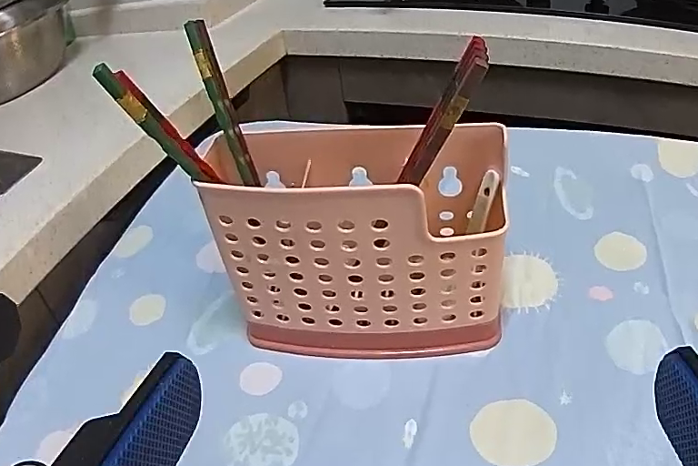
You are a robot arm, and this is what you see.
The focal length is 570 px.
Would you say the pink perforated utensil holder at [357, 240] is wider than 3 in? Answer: Yes
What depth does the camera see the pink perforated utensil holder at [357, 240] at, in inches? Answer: Approximately 12.6 in
